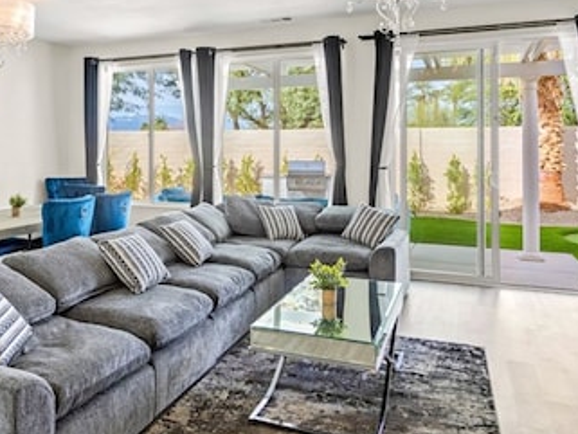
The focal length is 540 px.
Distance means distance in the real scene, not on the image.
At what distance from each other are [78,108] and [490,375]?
603 cm

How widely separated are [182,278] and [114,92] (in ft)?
14.8

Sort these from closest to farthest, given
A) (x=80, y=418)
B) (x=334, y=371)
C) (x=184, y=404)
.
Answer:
(x=80, y=418), (x=184, y=404), (x=334, y=371)

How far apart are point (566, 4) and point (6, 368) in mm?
5714

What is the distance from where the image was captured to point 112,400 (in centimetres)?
241

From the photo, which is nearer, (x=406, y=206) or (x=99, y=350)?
(x=99, y=350)

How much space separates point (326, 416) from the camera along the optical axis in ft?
9.90

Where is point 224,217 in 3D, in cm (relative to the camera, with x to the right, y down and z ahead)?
(-68, -1, 547)

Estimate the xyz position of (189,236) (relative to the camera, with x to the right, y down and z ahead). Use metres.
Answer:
(-0.80, 0.15, 4.23)

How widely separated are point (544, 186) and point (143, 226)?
5560 mm

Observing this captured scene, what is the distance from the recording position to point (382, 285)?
390cm

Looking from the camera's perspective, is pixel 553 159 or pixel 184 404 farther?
pixel 553 159

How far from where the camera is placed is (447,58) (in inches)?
235

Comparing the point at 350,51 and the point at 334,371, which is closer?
the point at 334,371

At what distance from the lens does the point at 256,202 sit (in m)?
5.67

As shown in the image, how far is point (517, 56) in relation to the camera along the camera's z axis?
6026 mm

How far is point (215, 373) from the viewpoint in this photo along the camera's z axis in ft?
11.3

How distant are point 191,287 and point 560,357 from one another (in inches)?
100

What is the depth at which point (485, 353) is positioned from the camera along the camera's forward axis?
4.06 metres

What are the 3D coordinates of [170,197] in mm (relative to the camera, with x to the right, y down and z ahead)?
(-1638, -276, 7218)

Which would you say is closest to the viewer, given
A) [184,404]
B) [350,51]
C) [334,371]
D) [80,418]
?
[80,418]

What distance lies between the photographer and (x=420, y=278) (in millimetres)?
6167

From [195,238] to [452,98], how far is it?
3367mm
